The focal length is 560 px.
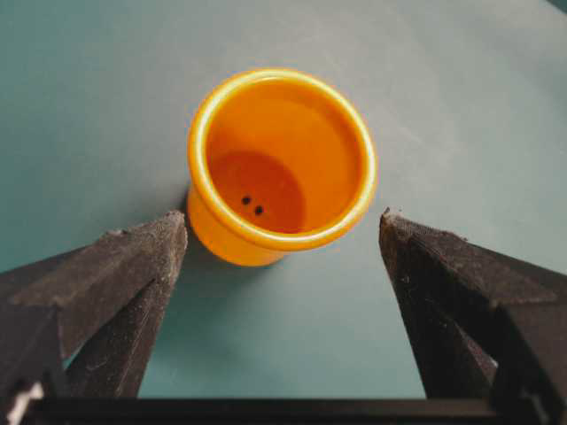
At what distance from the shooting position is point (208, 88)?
0.242 m

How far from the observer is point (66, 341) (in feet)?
0.303

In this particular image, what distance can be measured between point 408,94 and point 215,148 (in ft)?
0.361

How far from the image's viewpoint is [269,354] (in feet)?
0.705

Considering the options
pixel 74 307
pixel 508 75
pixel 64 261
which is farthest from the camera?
pixel 508 75

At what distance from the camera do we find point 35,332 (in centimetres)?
9.0

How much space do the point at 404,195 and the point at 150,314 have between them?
147mm

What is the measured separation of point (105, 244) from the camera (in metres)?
0.129

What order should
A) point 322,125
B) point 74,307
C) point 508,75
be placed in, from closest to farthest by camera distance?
1. point 74,307
2. point 322,125
3. point 508,75

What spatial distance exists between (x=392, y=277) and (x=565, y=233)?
156mm

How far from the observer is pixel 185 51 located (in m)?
0.245

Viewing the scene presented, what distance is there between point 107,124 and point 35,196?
0.040m

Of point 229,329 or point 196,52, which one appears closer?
point 229,329

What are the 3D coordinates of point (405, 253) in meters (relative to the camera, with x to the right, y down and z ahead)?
(0.033, 0.011, 0.141)

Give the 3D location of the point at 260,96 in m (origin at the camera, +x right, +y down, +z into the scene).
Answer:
(-0.004, -0.036, 0.181)

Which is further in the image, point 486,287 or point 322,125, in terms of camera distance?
point 322,125

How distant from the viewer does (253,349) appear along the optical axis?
8.42 inches

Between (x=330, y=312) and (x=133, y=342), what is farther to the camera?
(x=330, y=312)

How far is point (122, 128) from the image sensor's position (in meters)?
0.227

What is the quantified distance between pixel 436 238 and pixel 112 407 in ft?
0.274

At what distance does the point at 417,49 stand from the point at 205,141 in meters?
0.158

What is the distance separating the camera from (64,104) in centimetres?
22.4

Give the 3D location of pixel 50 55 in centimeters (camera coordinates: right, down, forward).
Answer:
(-9.0, -6.3, 22.8)
